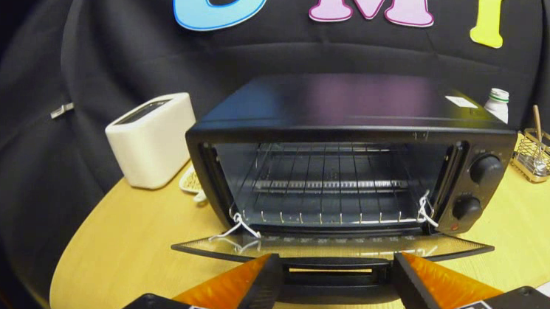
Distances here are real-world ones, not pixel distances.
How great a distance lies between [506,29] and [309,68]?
0.720 meters

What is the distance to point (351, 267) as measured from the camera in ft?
0.416

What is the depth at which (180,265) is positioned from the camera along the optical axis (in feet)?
0.940

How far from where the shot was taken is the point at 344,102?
226 mm

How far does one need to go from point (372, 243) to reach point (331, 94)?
207mm

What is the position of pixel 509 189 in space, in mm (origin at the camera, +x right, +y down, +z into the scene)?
(419, 76, 283)

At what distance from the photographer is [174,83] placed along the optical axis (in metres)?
0.672

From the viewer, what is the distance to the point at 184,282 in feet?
0.854

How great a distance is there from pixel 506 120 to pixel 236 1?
71.7 cm

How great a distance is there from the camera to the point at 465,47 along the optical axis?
1.631ft

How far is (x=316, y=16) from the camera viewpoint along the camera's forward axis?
1.767 ft

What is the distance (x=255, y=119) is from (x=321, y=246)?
0.606ft

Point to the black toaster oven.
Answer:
(350, 156)

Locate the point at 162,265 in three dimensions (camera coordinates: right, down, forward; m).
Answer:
(-0.174, 0.175, 0.287)

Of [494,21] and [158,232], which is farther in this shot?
[494,21]

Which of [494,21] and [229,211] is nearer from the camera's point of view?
[229,211]

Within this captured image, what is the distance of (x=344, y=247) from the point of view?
0.853 ft

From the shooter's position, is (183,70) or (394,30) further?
(183,70)
